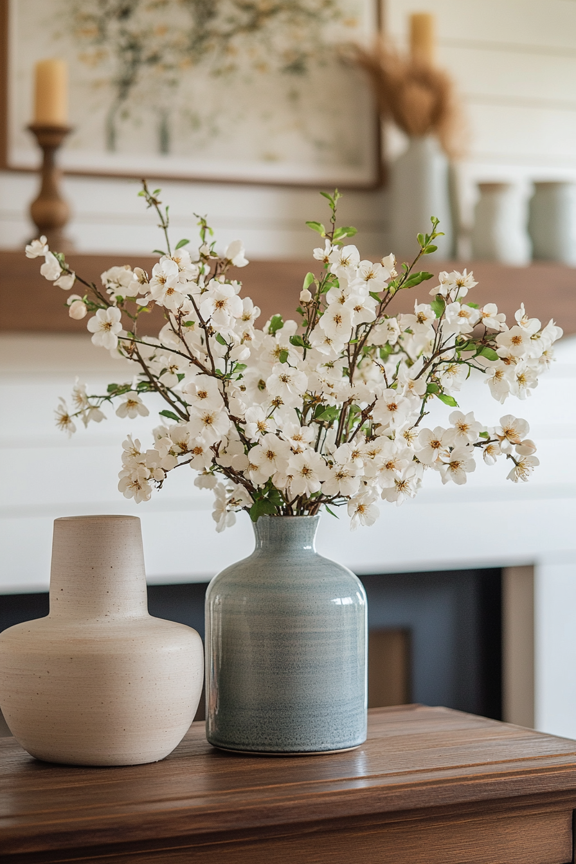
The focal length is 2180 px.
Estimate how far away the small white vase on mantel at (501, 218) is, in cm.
351.1
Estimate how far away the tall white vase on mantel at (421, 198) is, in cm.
349.8
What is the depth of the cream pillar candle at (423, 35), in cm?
345.5
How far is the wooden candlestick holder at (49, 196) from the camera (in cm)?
324.0
